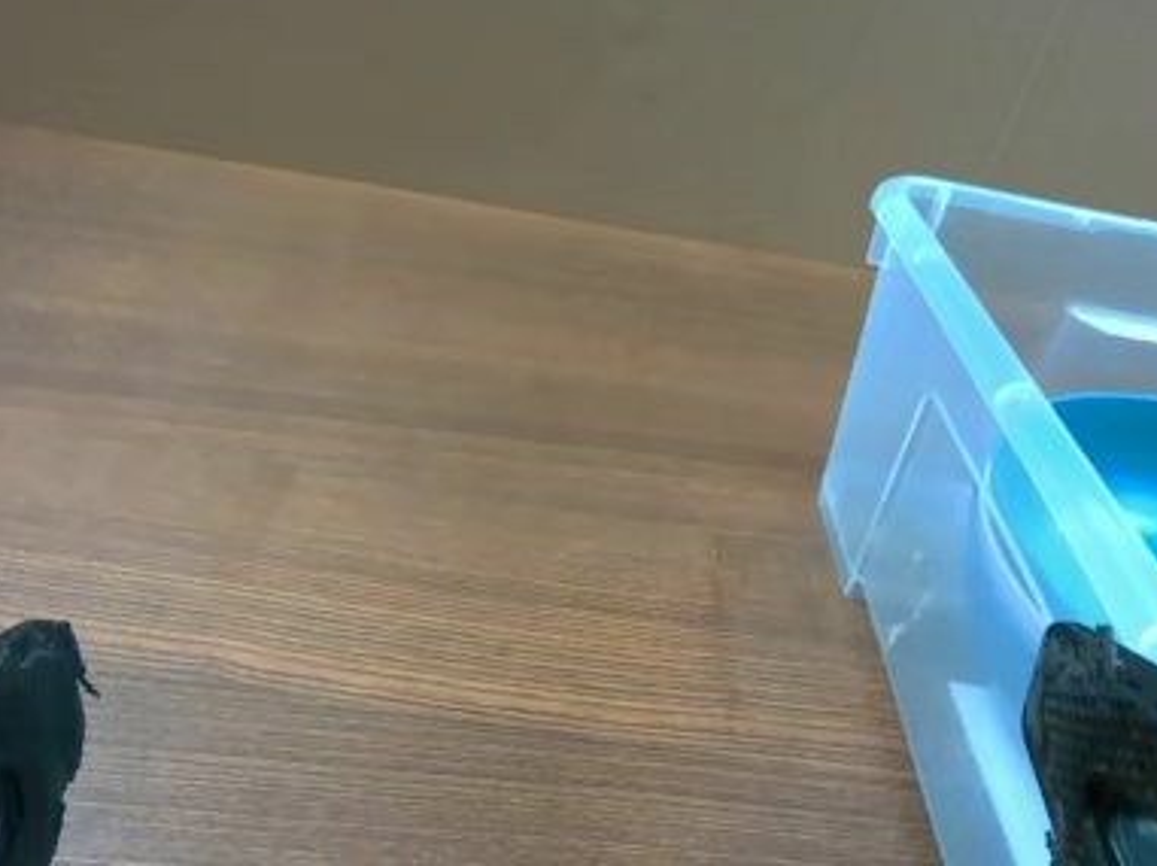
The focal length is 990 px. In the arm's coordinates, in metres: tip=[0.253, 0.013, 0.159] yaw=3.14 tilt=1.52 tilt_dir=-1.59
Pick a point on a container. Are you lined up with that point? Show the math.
Container: pixel (1049, 302)
Going straight down, the gripper lands: below the picture
Offset right in the picture ~ 0.212 m
Offset up in the picture ~ 0.279 m
Picture right, in the arm's axes = (cos(yaw), sin(yaw)) = (cos(3.14), sin(3.14)) = (-1.000, 0.002)
Picture up, in the arm's axes = (-sin(yaw), cos(yaw)) = (-0.002, -1.000)
Move = offset right * picture right + offset up * picture up = 0.212 * (-1.000, 0.002) + 0.279 * (-0.002, -1.000) = (-0.213, -0.279) m
New position = tip + move = (0.253, 0.013) + (-0.213, -0.279) = (0.040, -0.266) m
Distance to move = sqrt((-0.213)**2 + (-0.279)**2) = 0.351 m
Lined up (within 0.02 m)? 0.351 >= 0.02, so no
